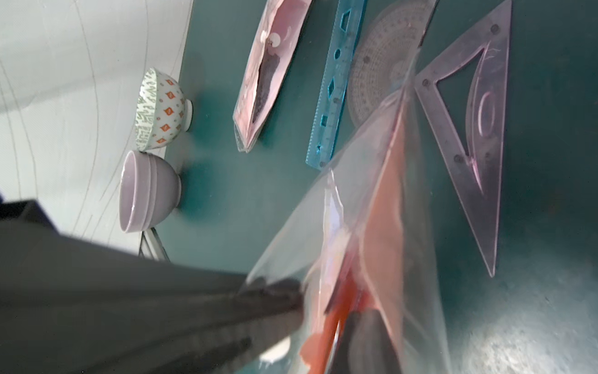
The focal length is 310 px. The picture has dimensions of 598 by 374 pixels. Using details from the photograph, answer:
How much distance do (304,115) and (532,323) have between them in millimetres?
218

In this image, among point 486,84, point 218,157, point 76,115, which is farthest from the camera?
point 76,115

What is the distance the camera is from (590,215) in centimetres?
11.4

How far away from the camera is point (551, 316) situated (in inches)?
4.95

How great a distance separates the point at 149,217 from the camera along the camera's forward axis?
0.512 m

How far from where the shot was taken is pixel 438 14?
0.173m

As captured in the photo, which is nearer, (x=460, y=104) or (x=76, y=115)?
(x=460, y=104)

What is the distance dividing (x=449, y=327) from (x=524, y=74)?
0.433 ft

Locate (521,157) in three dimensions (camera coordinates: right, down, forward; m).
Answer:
(0.110, -0.013, 0.135)

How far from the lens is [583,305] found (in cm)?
11.6

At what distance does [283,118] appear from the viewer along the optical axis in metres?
0.307

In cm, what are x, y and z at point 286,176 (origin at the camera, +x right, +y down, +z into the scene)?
(-0.9, -1.0, 29.8)

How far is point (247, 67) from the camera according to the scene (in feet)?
1.154

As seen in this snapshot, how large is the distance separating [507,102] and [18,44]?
627 mm

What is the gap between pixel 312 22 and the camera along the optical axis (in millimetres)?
277

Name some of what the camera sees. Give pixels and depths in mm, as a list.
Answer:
- lilac bowl [149,190]: 497 mm
- patterned bowl [160,109]: 477 mm

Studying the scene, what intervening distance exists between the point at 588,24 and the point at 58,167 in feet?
2.285
